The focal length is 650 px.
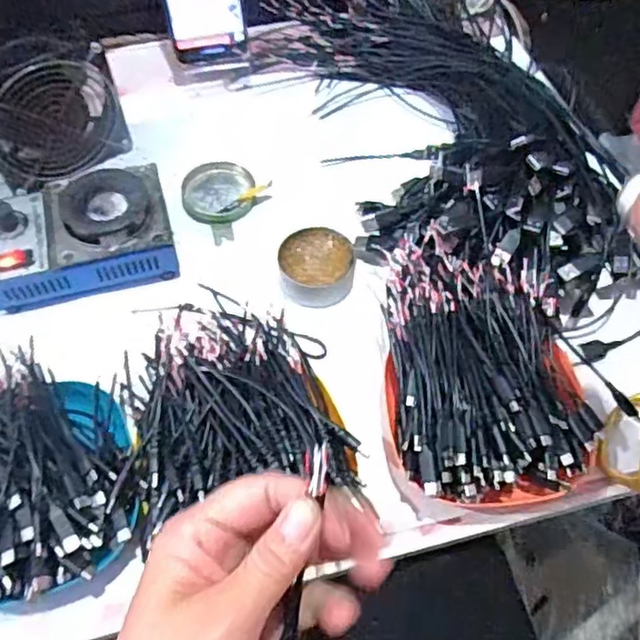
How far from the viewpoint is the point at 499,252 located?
19.33 inches

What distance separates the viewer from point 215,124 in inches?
25.46

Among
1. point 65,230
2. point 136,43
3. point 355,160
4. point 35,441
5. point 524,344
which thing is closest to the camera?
point 35,441

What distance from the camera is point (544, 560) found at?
2.346 ft

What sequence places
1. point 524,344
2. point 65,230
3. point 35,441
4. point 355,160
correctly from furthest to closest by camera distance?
point 355,160 → point 65,230 → point 524,344 → point 35,441

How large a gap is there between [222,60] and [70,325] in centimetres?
33.7

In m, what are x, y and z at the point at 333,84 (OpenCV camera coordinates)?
(0.014, -0.241, 0.667)

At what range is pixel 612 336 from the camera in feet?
1.684

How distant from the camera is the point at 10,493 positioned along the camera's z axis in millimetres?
382

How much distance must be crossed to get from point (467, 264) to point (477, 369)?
9.3 centimetres

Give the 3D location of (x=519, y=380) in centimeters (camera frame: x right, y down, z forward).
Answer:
(13.3, 4.1, 43.5)

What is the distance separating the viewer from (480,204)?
488 millimetres

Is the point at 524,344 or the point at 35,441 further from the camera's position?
the point at 524,344

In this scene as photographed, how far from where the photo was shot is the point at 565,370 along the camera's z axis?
18.17 inches

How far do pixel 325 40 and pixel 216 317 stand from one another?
378mm

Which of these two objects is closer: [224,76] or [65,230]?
[65,230]

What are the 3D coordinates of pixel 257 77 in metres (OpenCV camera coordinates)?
(-0.065, -0.251, 0.676)

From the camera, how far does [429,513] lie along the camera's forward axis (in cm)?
43.7

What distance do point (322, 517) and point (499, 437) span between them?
17.9 centimetres

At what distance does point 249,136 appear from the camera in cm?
63.7

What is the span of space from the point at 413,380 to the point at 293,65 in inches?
15.78

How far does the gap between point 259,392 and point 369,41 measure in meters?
0.429
